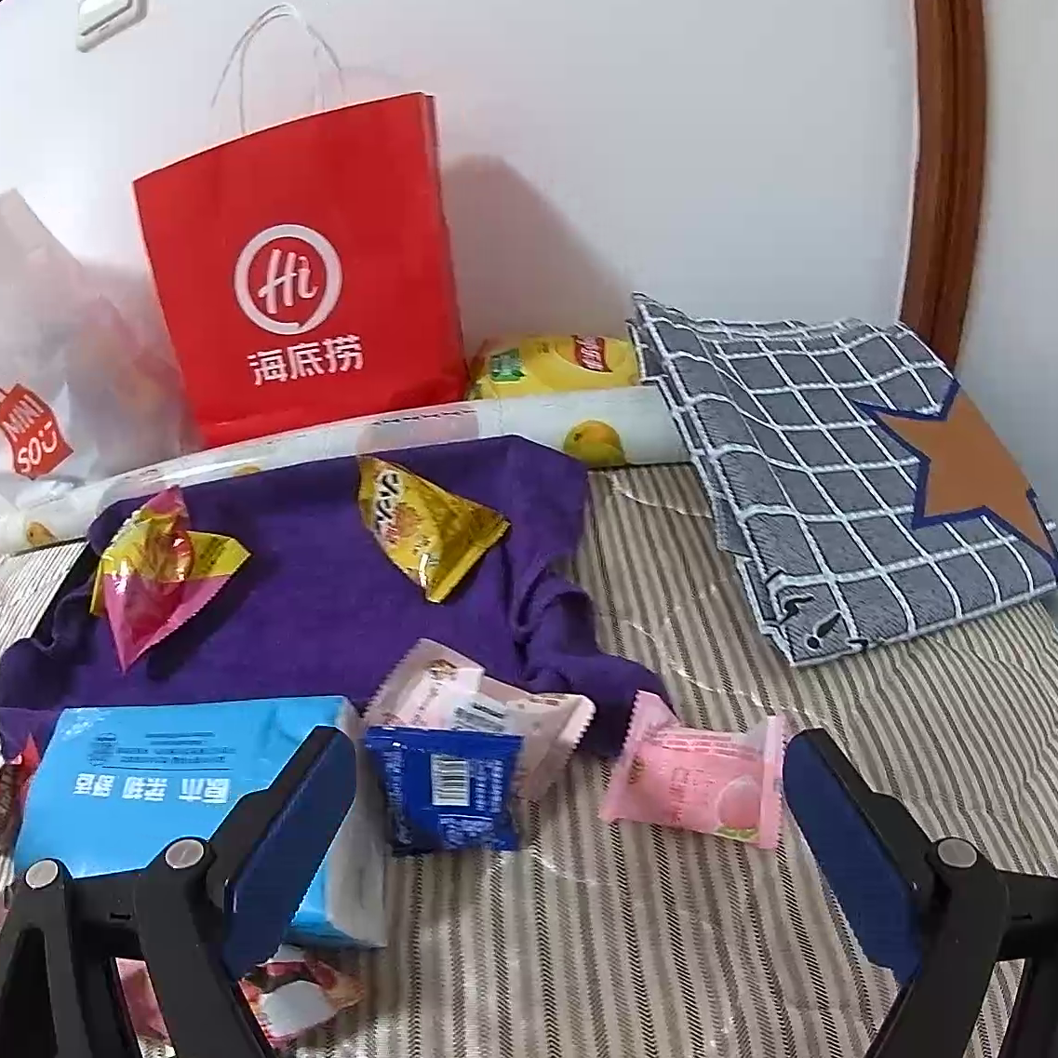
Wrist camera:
> Which is farther from the spot the photo was taken from, the red paper bag located at 301,285 or the blue packet located at 446,787?
red paper bag
> Identify whichever of the blue tissue pack located at 153,769 and the pink-yellow packet located at 153,573 lies farther from the camera.
pink-yellow packet
> Find the distance between the folded checked cloth located at 841,471 and the camera. Measure in m. Just the number.
0.336
> Tell which is farther away: the pink peach packet located at 692,783 or the yellow packet located at 422,527.
yellow packet
> I'm curious how wide the yellow packet located at 422,527 is. Measure in m. Just the number.
0.051
> Which is farther from the spot the photo was taken from, the rolled mat located at 488,424 or the purple cloth located at 320,582?
rolled mat
